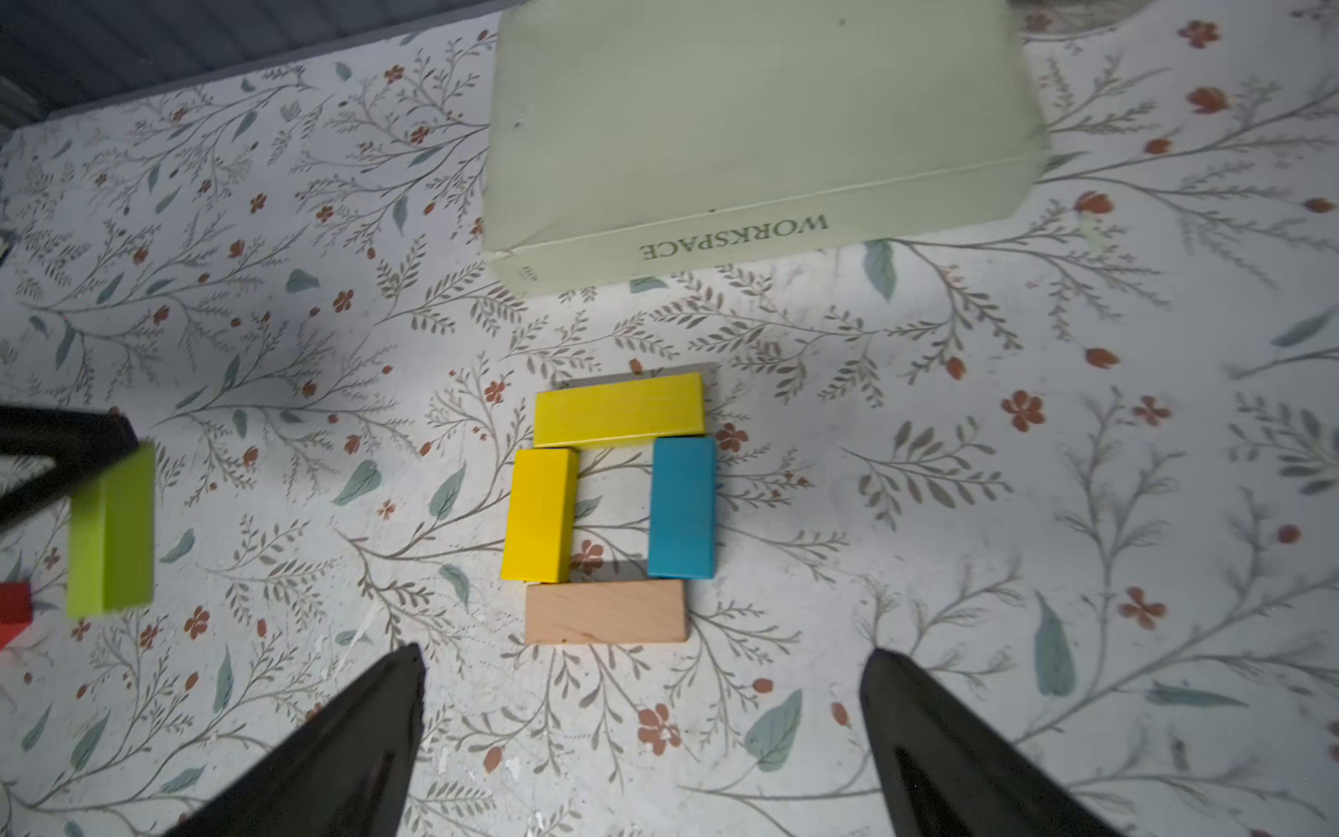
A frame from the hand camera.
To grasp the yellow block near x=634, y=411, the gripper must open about 3.1cm.
